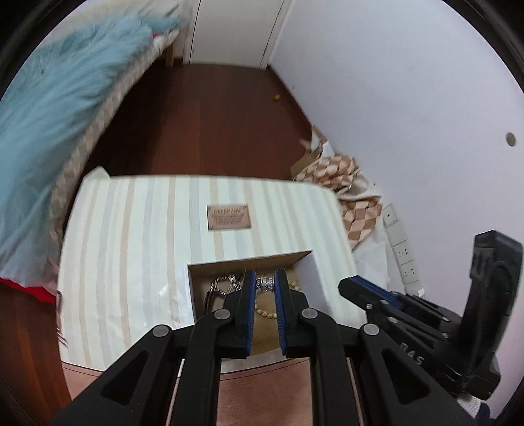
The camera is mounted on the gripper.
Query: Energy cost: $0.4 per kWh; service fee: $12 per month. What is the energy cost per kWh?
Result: $0.4 per kWh
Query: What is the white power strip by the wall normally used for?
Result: Plugging in electrical devices
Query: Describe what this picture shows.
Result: A black robotic gripper reaches over a small open box of beaded jewellery next to a striped box on the floor, with a bed covered in blue fabric on the left.
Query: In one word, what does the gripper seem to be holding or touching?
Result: Beads
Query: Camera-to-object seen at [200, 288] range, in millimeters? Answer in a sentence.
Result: From where the picture was taken, the object seen at [200, 288] is about 279 millimeters away.
